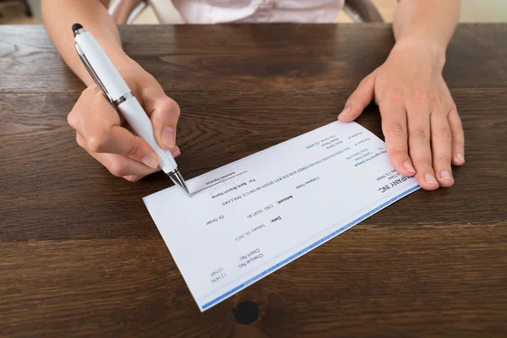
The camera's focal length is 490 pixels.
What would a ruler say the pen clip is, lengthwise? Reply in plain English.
Looks like 4.4 centimeters.
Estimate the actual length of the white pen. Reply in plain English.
Around 13.0 centimeters, longest side.
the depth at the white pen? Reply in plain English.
The depth is 31.5 centimeters.
